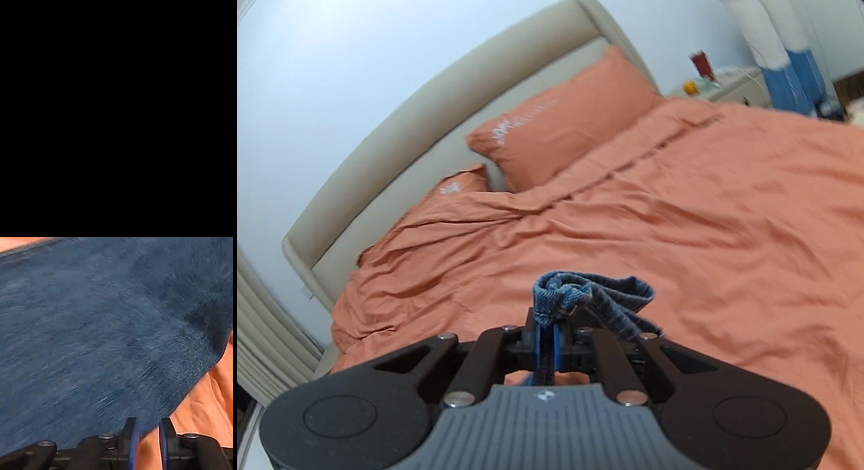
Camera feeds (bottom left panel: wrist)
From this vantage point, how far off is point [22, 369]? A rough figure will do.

~201 millimetres

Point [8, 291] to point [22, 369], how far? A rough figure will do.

~85 millimetres

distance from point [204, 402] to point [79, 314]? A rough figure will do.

~127 millimetres

